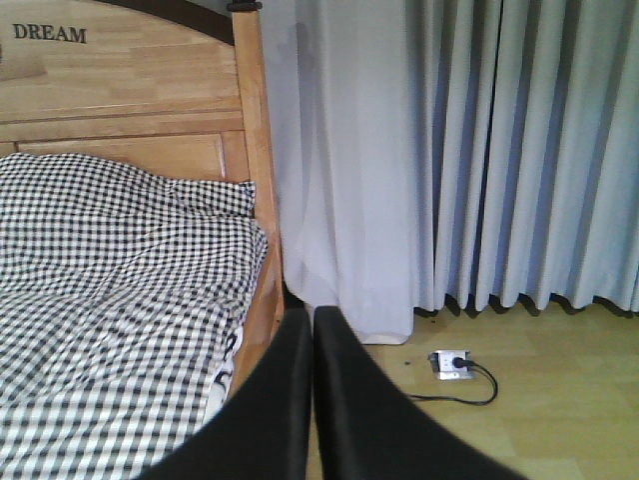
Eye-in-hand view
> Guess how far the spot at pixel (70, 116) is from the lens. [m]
Looks like 1.319 m.
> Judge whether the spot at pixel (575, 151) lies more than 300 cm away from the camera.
nope
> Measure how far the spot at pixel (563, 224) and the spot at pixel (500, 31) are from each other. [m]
About 0.629 m apart.
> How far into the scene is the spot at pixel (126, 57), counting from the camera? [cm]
126.0 cm.
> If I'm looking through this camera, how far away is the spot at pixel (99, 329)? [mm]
Estimated at 837 mm.
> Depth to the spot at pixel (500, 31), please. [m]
It's roughly 1.359 m from the lens.
